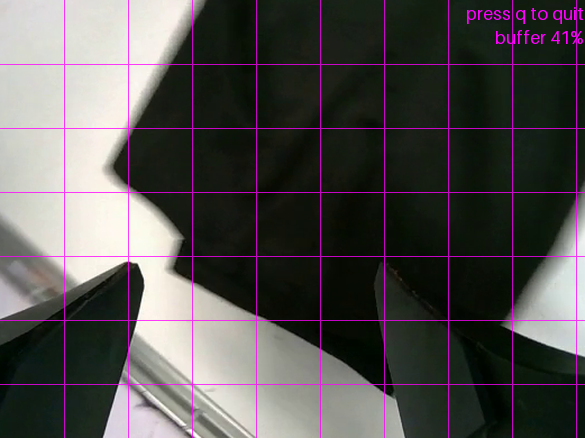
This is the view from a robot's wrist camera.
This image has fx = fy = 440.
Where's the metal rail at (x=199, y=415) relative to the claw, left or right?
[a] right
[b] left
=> [b]
